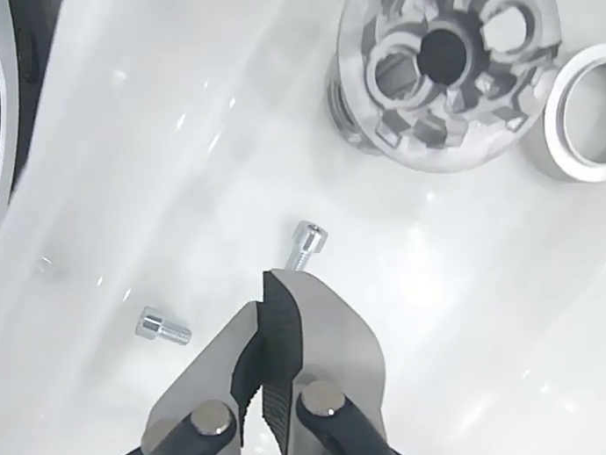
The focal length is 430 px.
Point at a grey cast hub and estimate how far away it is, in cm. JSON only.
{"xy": [451, 79], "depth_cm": 9.9}
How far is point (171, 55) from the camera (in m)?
0.149
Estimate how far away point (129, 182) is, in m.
0.160
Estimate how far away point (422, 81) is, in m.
0.100
